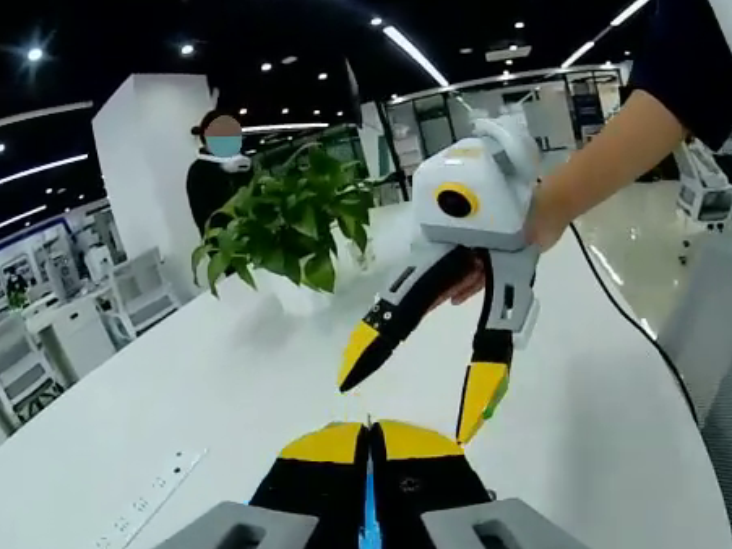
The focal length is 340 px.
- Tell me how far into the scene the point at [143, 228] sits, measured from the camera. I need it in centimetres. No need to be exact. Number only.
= 287
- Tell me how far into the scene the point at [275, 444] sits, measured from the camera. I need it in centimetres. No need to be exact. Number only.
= 37
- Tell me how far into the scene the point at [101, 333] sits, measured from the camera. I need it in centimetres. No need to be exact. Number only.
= 193
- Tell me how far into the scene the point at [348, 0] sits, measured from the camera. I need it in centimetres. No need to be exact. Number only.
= 275
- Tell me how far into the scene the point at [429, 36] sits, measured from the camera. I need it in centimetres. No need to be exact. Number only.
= 395
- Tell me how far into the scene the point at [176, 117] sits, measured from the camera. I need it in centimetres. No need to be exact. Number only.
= 282
